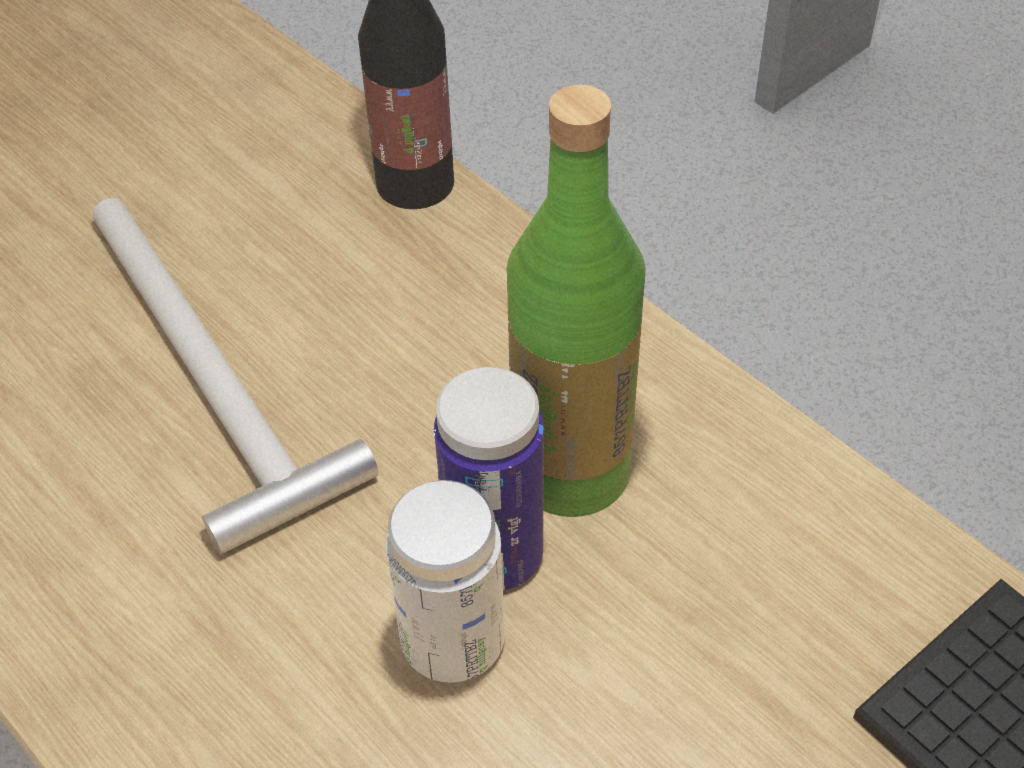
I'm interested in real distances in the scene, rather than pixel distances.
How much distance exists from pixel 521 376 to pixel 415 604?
14.5 centimetres

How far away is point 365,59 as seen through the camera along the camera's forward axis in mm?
997

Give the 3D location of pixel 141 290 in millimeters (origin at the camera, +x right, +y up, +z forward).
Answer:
(-260, 66, 1018)

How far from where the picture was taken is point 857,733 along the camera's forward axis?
0.818 metres

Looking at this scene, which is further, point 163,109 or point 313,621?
point 163,109

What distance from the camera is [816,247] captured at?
2041mm

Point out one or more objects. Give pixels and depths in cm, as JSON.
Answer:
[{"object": "hammer", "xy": [231, 403], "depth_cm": 94.3}]

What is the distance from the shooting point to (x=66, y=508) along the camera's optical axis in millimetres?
924

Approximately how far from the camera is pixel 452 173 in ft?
3.588

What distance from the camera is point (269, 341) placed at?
3.313 ft

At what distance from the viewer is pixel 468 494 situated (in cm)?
77.2

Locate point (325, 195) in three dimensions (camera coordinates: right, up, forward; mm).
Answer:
(-142, 143, 1101)

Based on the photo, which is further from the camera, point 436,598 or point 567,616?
point 567,616

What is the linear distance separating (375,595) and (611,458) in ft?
0.543

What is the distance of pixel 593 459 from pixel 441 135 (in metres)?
0.305

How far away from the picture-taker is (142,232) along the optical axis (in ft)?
3.473

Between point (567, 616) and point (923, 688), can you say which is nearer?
point (923, 688)

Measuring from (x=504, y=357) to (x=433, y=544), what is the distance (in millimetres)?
266
